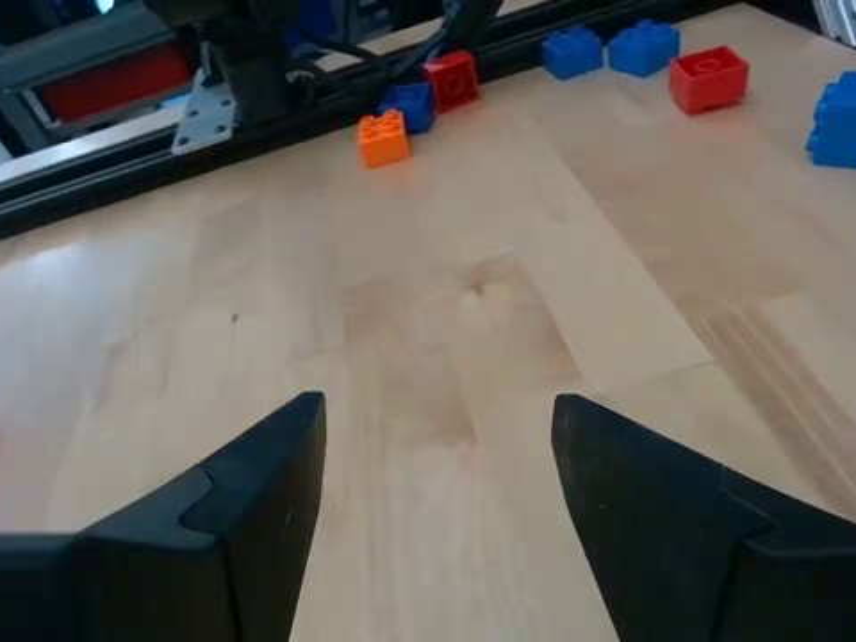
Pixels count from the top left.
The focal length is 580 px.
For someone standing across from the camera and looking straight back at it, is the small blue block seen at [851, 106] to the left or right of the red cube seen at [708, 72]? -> left
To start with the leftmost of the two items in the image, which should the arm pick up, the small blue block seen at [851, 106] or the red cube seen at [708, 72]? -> the red cube
